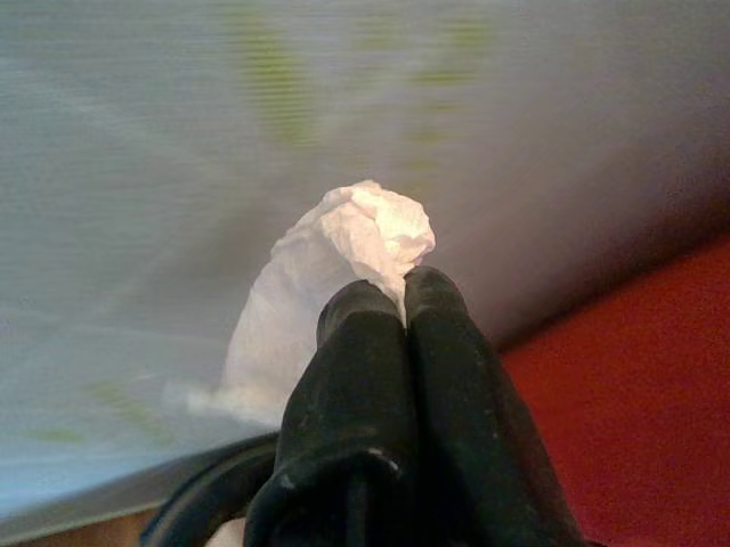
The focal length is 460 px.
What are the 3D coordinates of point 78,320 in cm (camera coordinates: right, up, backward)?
(-11.0, -2.0, -17.7)

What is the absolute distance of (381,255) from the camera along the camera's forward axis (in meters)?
0.095

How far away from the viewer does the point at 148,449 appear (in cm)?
36.7

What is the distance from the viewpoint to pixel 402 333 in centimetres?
7.1

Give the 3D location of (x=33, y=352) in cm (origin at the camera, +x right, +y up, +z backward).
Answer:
(-13.6, -3.5, -18.9)

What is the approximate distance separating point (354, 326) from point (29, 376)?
20.7 cm

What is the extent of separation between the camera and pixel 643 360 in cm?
22.4

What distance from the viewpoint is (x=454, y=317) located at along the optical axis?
0.236ft

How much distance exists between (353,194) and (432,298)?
48 mm

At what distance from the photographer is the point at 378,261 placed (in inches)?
3.62

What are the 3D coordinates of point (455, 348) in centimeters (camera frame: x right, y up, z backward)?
(1.3, -1.1, -6.5)

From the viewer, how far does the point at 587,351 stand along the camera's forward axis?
0.854ft

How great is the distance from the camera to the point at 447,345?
0.065m

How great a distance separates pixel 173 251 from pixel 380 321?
10.4 cm

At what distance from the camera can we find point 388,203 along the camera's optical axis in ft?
0.365
